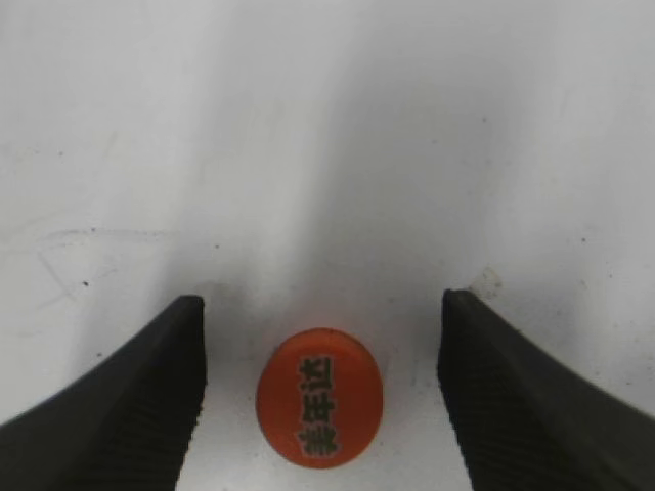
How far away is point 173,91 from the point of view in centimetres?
12.2

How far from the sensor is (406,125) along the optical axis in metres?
0.121

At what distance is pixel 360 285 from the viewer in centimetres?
12.0

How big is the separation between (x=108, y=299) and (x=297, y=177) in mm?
54

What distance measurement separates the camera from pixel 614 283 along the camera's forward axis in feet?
0.388

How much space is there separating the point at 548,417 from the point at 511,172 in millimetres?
64

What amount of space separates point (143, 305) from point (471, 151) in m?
0.087

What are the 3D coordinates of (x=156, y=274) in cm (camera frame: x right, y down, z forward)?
(-4.2, 1.2, 12.2)

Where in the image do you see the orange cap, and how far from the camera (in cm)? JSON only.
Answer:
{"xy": [319, 411], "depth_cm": 11.2}

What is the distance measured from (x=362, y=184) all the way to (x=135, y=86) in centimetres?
6.0

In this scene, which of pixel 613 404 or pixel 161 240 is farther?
pixel 161 240

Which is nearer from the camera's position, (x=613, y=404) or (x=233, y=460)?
(x=613, y=404)

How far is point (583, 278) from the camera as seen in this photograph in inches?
4.67

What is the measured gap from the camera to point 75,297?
122 millimetres

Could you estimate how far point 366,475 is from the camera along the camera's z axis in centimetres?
12.0

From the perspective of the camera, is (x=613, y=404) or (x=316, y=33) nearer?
(x=613, y=404)

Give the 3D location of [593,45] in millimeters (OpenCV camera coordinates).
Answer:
(62, -43, 119)

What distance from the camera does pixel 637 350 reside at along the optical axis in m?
0.118
